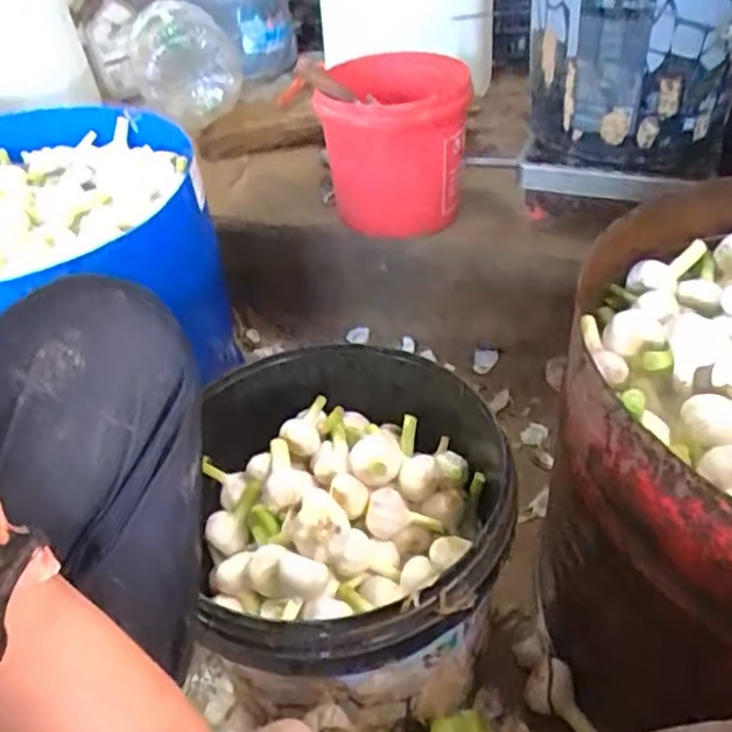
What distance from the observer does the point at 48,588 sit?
0.916ft

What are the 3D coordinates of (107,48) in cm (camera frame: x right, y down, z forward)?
(-72.4, -89.1, 195.8)

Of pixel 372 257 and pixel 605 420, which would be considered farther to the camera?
pixel 372 257

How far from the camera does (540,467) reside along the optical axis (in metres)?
1.13

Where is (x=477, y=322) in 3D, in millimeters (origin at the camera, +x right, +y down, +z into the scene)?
(200, -79, 1255)

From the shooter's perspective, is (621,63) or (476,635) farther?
(621,63)

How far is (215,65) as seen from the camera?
1.69 meters

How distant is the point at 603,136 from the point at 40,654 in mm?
1054

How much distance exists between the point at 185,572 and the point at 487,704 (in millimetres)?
545

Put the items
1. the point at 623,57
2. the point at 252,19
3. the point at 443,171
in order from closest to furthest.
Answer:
the point at 623,57 → the point at 443,171 → the point at 252,19

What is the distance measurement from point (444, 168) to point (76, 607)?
944mm

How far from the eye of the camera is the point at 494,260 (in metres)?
1.17

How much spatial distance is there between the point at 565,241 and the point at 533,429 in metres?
0.32

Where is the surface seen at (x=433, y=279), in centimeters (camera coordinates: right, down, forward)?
(12.1, -15.7, 126.4)

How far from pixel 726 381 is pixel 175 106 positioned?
1.49 m

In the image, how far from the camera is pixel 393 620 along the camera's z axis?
1.795 feet

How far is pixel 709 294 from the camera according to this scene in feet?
2.49

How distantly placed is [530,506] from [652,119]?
598 mm

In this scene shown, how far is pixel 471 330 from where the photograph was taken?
1272 mm

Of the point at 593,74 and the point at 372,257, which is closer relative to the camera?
the point at 593,74

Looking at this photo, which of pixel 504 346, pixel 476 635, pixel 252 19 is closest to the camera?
pixel 476 635

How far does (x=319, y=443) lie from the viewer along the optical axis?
810 mm

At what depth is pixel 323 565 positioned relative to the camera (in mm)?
658
